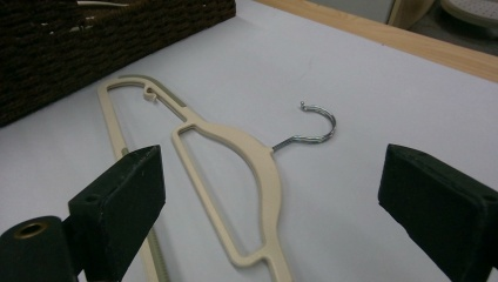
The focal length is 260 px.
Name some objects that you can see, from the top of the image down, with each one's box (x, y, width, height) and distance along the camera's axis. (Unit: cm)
- dark brown wicker basket: [0, 0, 235, 127]; 28.5 cm
- beige plastic clothes hanger: [99, 75, 237, 207]; 23.6 cm

